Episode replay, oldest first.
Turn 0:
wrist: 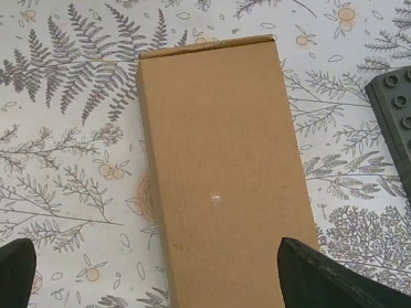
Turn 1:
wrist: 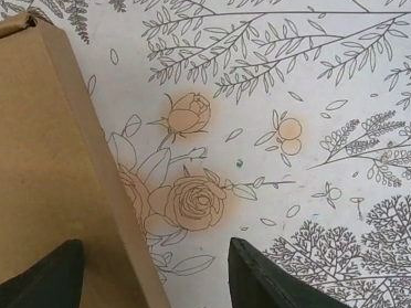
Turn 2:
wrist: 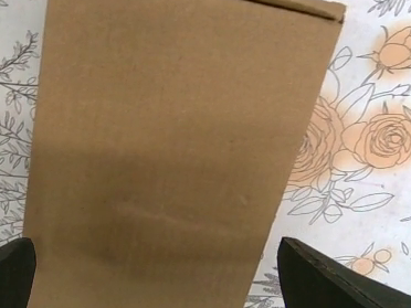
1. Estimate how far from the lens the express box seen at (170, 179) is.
15.1 centimetres
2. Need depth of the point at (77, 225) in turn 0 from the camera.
30.6 centimetres
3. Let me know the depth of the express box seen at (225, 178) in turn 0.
26.9 centimetres
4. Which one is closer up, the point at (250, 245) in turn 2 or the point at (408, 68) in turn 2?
the point at (250, 245) in turn 2
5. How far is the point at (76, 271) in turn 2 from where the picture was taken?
16.1 centimetres
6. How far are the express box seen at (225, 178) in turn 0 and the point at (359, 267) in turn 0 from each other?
12.4 centimetres
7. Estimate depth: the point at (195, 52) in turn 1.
18.5 centimetres
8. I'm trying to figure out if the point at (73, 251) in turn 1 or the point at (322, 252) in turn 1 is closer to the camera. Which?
the point at (73, 251) in turn 1
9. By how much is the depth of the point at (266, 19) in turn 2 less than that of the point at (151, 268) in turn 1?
5.1 centimetres
